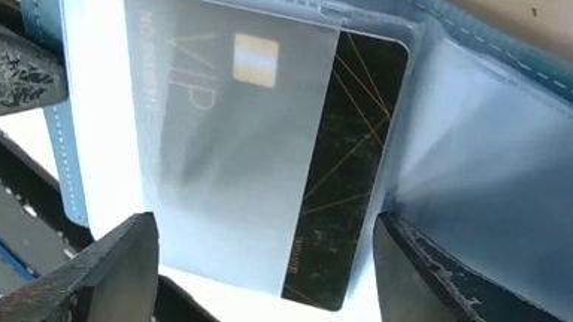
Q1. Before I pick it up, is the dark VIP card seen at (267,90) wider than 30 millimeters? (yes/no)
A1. yes

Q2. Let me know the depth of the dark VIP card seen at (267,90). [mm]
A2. 127 millimeters

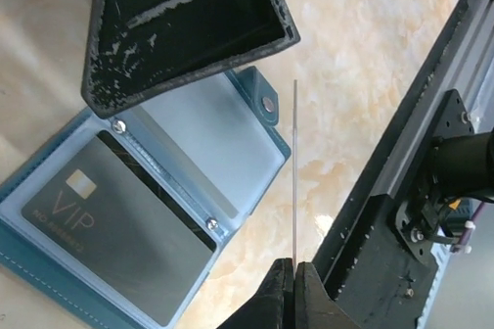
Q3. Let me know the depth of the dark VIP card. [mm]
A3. 192 millimeters

